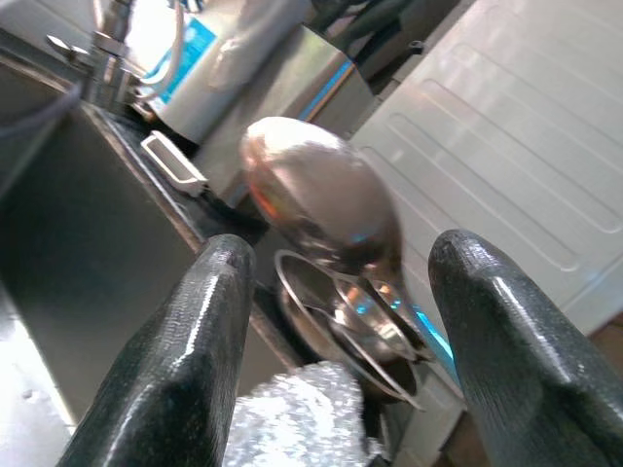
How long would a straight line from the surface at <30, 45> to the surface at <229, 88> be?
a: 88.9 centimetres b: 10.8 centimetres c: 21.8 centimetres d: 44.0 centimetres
c
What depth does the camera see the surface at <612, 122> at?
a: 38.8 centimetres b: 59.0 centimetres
b
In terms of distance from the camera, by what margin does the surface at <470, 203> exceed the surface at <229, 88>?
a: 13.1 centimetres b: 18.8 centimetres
b
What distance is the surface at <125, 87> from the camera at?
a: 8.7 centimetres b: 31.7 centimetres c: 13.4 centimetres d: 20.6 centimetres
b
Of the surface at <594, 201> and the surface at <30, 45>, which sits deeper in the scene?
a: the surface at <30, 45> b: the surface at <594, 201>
b
